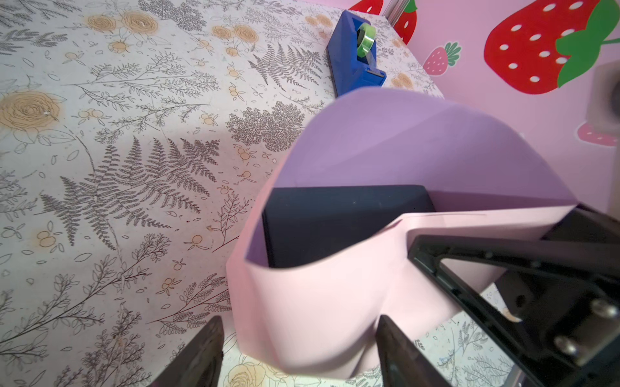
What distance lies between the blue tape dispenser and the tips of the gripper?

~401 mm

